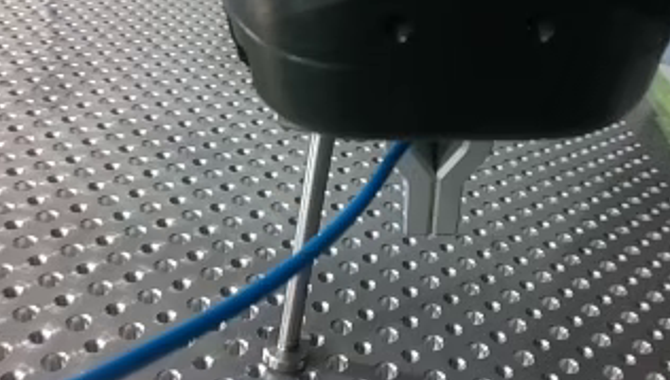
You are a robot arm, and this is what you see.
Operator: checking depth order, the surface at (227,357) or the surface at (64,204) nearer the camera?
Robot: surface at (227,357)
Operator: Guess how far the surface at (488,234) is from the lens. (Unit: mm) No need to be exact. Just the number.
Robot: 350
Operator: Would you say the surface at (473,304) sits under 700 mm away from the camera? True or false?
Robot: true
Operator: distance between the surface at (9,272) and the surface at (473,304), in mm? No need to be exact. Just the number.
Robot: 200
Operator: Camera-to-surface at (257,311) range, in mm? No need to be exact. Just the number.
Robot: 276
